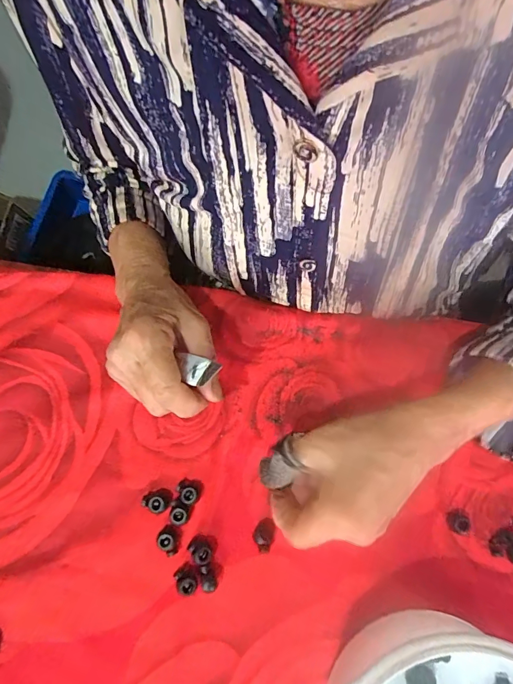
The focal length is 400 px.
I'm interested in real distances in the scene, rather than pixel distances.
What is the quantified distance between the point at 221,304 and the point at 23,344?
0.169m

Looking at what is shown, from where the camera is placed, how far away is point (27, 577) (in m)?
0.294

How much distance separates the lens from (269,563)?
1.002ft

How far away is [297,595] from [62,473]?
0.205 meters

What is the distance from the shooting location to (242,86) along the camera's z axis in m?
0.188

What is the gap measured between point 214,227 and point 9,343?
0.202 m

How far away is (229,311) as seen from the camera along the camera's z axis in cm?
33.4

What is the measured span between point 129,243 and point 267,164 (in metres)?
0.146

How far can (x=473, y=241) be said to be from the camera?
0.893ft

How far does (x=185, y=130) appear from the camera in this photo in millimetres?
228

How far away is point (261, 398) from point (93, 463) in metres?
0.143

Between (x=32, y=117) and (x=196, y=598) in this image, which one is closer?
(x=196, y=598)

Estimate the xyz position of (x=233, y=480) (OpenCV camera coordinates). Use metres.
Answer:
(-0.018, 0.110, 0.315)

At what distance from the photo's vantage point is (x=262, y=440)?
321 mm

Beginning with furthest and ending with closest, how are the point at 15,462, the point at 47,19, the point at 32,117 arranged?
the point at 32,117 → the point at 15,462 → the point at 47,19

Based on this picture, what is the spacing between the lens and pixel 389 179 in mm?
211

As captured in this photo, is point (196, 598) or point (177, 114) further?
point (196, 598)

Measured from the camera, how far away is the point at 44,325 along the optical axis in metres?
0.335

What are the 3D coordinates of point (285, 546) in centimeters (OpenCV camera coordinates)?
(2.2, 15.8, 30.7)

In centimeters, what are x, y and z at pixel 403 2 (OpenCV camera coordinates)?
(5.5, -12.7, 14.9)

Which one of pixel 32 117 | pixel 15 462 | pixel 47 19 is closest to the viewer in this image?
pixel 47 19

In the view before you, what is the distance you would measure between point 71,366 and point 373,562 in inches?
11.24
